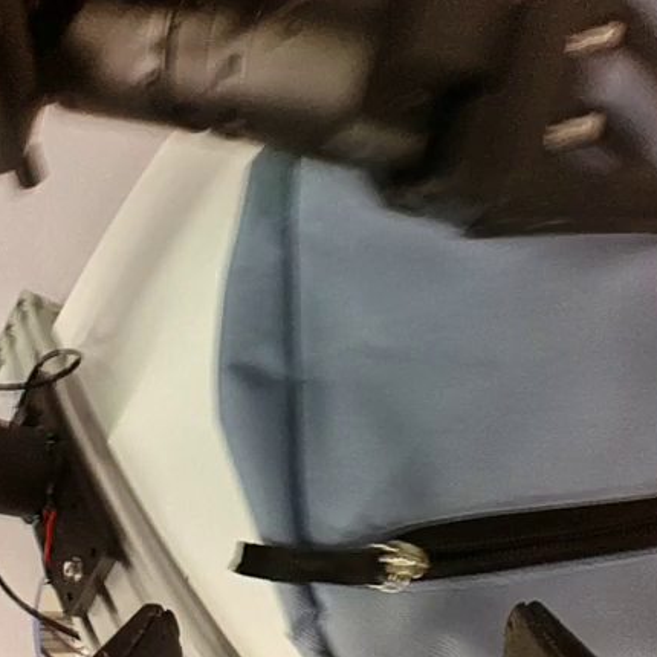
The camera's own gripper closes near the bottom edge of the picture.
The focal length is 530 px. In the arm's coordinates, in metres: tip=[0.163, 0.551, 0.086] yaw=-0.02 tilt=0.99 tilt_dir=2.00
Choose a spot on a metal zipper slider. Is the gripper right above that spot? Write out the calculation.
Metal zipper slider: pixel (404, 563)
Where the gripper would land: (498, 599)
Gap right in the picture: about -0.030 m
Gap up in the picture: about 0.014 m
Picture right, in the arm's axes = (cos(yaw), sin(yaw)) = (cos(-0.02), sin(-0.02)) = (1.000, -0.020)
Picture up, in the arm's axes = (-sin(yaw), cos(yaw)) = (0.020, 1.000)
Move = gap right * picture right + gap up * picture up = -0.030 * (1.000, -0.020) + 0.014 * (0.020, 1.000) = (-0.030, 0.015) m
New position = tip + move = (0.163, 0.551) + (-0.030, 0.015) = (0.133, 0.566) m
Distance to move = sqrt((-0.030)^2 + 0.015^2) = 0.034 m
Lined up (within 0.02 m)? 0.034 >= 0.02, so no
